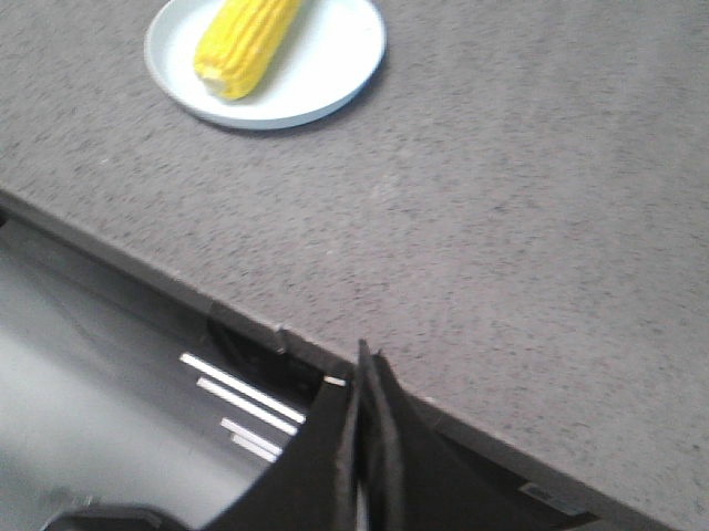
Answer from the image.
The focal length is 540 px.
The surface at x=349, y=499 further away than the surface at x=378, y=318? Nope.
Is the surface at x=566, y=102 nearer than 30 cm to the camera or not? Nope.
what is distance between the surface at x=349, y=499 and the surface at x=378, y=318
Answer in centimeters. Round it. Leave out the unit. 26
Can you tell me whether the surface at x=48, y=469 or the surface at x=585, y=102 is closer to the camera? surface at x=585, y=102
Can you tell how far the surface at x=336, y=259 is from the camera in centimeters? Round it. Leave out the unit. 35
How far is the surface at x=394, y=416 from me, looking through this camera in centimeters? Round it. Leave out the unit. 9
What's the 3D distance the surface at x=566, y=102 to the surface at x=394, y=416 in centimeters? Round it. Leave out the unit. 40
